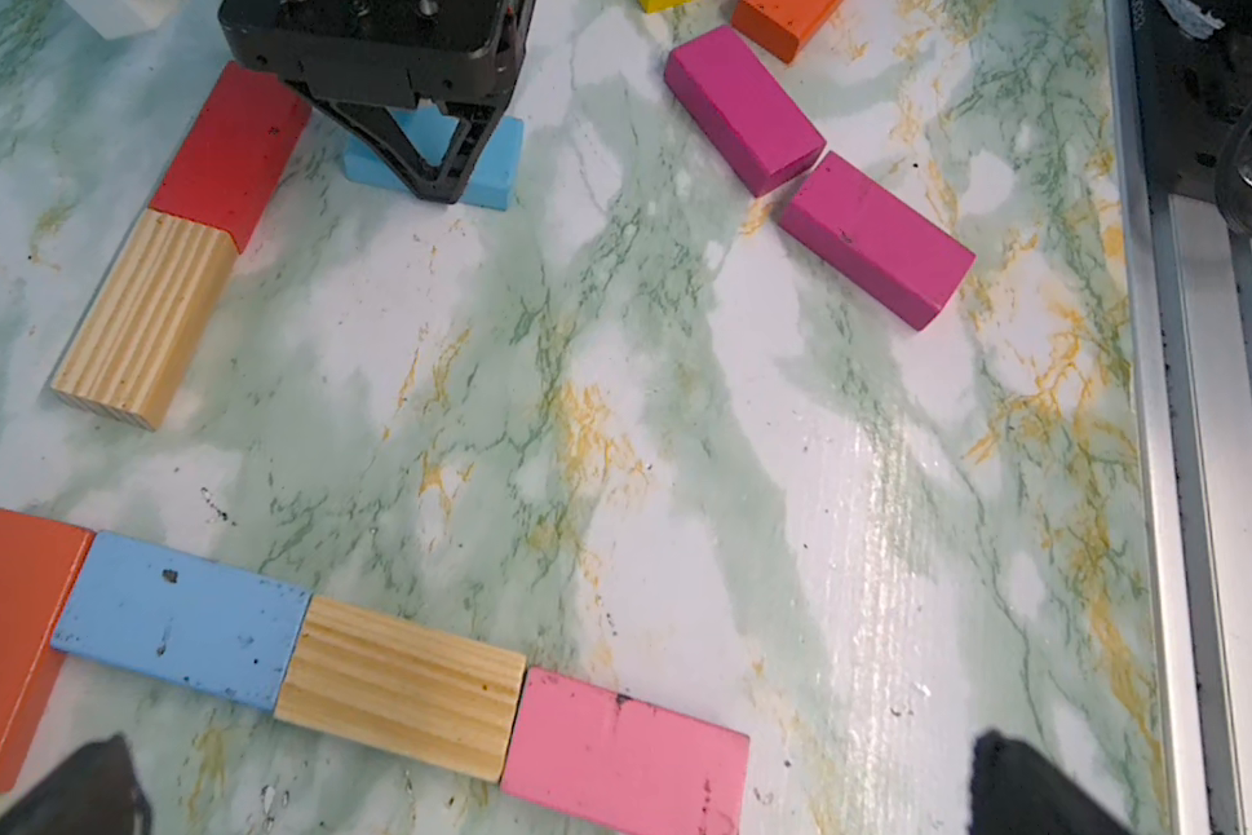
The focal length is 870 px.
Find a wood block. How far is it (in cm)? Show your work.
Location: (396, 685)
Opposite edges: (294, 656), (512, 719)
Apparent span = √((512 − 294)² + (719 − 656)²) = 227 px
Real span ≈ 5.8 cm
Distance from the camera = focal length × real span / apparent span = 870 × 5.8 / 227 = 22.2 cm
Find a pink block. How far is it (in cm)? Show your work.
Location: (628, 767)
Opposite edges: (514, 728), (740, 802)
Apparent span = √((740 − 514)² + (802 − 728)²) = 238 px
Real span ≈ 5.9 cm
Distance from the camera = focal length × real span / apparent span = 870 × 5.9 / 238 = 21.6 cm
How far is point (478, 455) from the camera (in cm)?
26.7
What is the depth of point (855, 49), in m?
0.35
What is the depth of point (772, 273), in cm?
30.3
